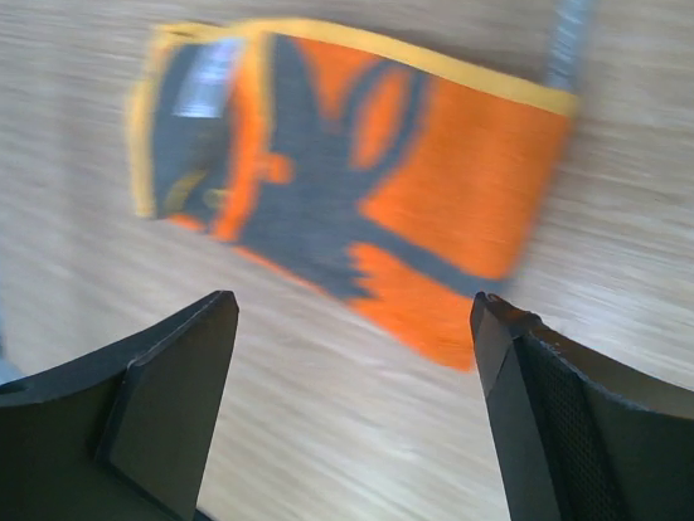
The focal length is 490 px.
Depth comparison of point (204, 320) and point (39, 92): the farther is point (39, 92).
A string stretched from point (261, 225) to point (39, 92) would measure 0.27 m.
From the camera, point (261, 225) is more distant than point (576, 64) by 0.10 m.
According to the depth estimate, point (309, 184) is 0.28 m from the camera.
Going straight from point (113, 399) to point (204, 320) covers 0.04 m.
